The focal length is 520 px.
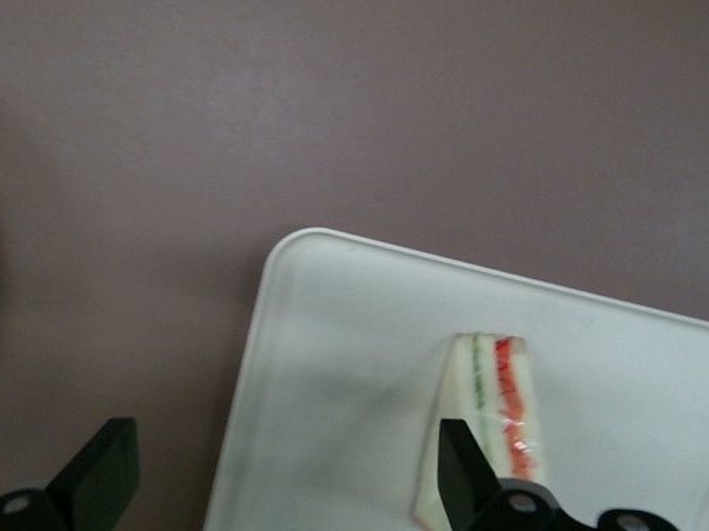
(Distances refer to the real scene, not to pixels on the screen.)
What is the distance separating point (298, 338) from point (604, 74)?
271 mm

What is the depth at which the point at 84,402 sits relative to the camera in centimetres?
34.4

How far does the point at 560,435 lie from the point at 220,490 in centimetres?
24.7

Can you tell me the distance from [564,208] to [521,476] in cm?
17.7

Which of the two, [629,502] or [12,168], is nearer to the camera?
[12,168]

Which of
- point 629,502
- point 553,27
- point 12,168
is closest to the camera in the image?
point 12,168

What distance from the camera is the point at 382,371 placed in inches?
14.26

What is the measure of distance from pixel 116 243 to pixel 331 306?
0.483 feet

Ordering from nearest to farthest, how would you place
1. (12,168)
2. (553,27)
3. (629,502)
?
(12,168) < (553,27) < (629,502)

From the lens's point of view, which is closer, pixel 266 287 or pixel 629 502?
pixel 266 287

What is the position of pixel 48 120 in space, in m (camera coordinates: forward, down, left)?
(0.315, -0.091, 0.193)

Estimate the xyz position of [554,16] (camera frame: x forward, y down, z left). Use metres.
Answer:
(0.341, -0.163, -0.130)

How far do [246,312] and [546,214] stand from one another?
0.216 metres

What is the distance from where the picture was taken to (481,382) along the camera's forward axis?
344mm

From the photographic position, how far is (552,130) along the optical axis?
352mm

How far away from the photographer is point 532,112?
1.143 feet

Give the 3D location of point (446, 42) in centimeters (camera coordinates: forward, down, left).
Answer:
(33.6, -14.5, -5.9)

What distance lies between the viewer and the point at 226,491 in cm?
36.2

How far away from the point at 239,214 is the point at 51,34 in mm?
159

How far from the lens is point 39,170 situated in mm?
318

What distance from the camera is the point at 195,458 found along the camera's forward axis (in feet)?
1.176

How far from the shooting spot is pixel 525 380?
34.9 centimetres

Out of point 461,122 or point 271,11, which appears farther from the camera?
point 461,122
